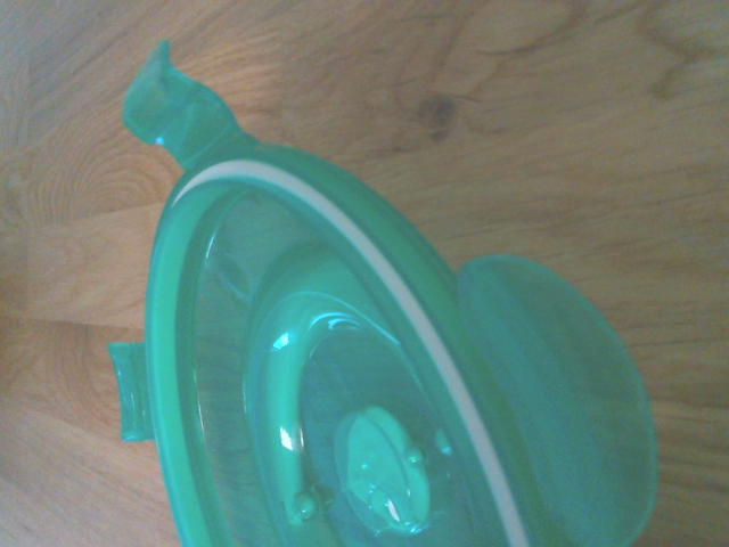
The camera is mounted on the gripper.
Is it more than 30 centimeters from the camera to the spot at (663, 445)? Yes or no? no
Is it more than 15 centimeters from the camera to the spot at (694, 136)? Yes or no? no
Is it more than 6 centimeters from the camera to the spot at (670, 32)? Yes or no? yes
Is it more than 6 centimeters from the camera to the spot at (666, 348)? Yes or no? yes
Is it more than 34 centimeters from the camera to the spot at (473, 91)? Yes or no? no
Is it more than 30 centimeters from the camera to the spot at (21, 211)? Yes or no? yes
